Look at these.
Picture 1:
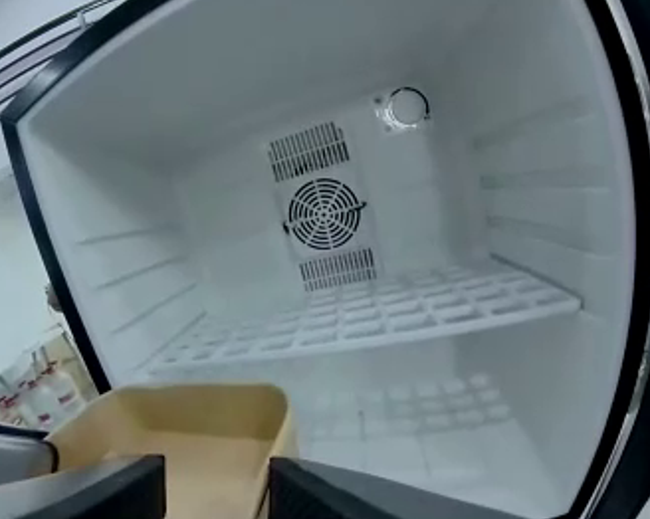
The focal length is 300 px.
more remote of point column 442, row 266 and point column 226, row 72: Point column 442, row 266.
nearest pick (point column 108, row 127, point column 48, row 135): Point column 48, row 135.
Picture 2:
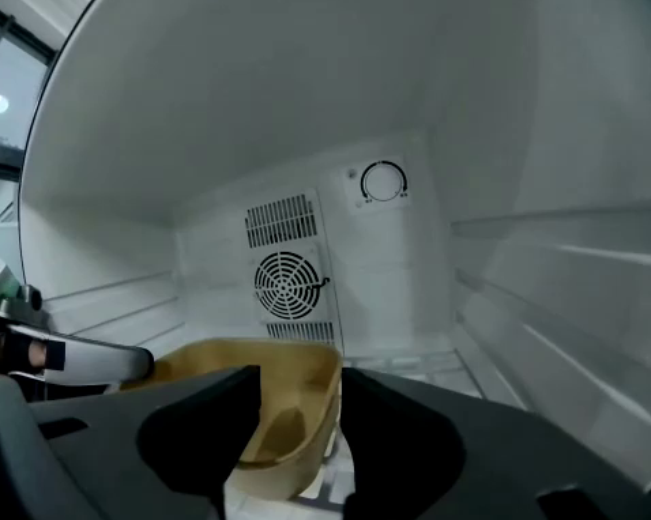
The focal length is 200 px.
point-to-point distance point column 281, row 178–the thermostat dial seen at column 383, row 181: 110 millimetres.
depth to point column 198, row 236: 258 millimetres.
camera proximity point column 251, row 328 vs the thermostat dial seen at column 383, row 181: The thermostat dial seen at column 383, row 181.
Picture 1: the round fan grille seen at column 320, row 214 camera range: 350 millimetres.
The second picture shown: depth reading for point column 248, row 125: 140 millimetres.
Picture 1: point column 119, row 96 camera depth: 188 millimetres.
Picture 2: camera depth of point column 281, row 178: 223 millimetres.
